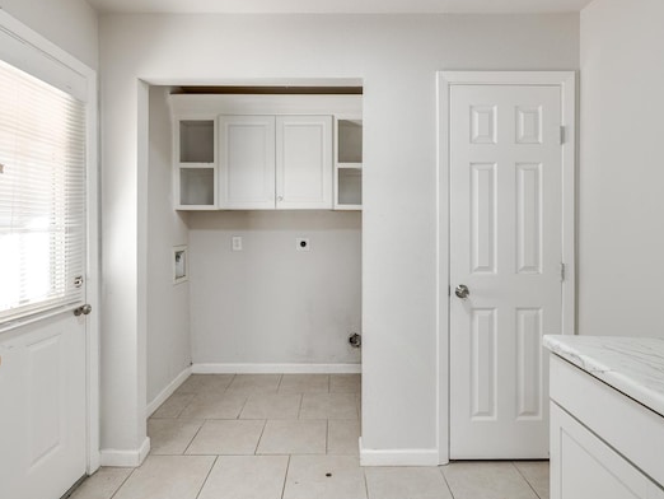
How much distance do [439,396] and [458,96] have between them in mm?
1662

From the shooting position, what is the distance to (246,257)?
12.0 feet

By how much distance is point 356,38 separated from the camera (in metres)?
2.21

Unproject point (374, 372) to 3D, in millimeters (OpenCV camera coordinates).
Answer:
(238, 680, 2311)

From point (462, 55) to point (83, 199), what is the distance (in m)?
2.16

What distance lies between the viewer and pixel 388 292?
230cm

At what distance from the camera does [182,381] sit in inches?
137

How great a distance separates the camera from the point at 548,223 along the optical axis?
2.26 meters

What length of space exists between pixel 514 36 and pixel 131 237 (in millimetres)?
2378

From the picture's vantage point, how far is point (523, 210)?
2260mm

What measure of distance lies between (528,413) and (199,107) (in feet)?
10.2

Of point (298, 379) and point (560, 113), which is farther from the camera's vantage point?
point (298, 379)

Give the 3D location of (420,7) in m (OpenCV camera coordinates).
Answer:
(0.47, -1.30, 2.13)

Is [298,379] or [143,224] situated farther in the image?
[298,379]

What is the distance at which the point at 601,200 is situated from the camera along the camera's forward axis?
6.80 ft

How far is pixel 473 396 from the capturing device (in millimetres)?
2317

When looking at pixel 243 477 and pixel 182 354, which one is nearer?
pixel 243 477

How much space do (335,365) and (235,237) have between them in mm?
1440

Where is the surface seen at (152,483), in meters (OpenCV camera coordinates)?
(-0.92, 1.19, 2.16)

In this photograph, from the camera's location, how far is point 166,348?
10.4 ft

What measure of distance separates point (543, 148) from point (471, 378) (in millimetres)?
1339
